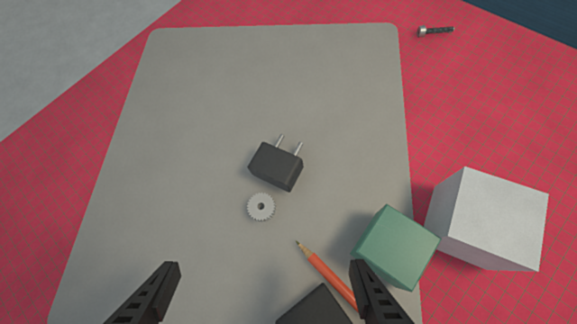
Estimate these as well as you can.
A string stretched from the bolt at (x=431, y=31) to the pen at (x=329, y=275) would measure 26.2 cm.
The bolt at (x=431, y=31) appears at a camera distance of 27.3 cm.
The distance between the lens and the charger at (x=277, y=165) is 21.7 cm.
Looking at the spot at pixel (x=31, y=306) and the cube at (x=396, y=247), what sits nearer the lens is the cube at (x=396, y=247).
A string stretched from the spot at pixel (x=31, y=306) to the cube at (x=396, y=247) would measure 29.7 cm.
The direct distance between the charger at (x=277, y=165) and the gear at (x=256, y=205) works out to 3.9 cm.
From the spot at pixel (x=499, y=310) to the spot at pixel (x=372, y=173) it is 12.9 cm.
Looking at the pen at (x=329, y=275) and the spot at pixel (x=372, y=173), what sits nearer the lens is the pen at (x=329, y=275).
